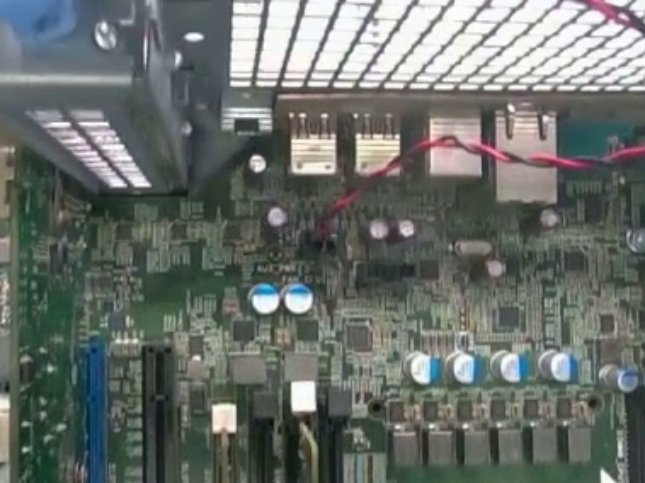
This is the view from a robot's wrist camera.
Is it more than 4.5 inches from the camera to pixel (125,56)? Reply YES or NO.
NO
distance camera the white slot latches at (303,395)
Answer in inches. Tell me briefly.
The depth is 7.0 inches.
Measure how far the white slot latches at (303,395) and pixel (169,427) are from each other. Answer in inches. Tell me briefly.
It comes to 1.6 inches.
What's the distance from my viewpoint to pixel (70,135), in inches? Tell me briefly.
4.5 inches.
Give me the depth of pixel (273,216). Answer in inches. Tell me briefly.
Estimated at 7.3 inches.
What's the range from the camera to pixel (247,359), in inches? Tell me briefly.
Roughly 7.5 inches from the viewpoint.
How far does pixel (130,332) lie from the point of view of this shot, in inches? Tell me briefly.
Approximately 7.5 inches.
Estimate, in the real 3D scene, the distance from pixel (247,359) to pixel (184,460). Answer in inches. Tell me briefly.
About 1.4 inches, straight-line.
